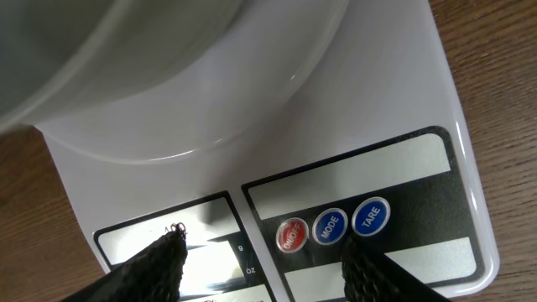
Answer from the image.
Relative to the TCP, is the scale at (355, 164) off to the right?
yes
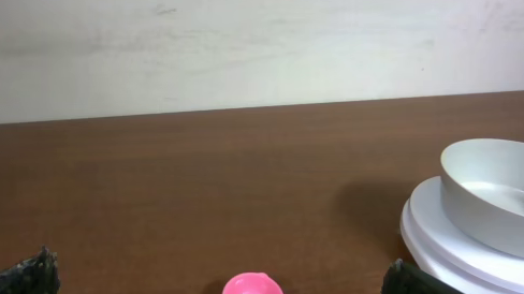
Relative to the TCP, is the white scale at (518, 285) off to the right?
yes
